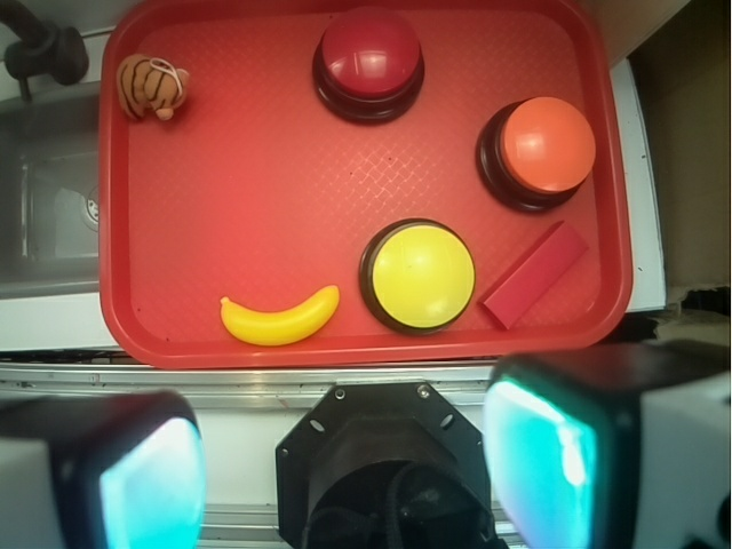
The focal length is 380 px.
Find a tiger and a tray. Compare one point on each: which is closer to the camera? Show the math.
Tiger: at (149, 82), depth ≈ 26.4 cm
Tray: at (253, 199), depth ≈ 29.6 cm
Depths: 26.4 < 29.6
Answer: tiger
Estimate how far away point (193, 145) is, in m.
0.30
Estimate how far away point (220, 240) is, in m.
0.29
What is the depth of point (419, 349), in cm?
28.2
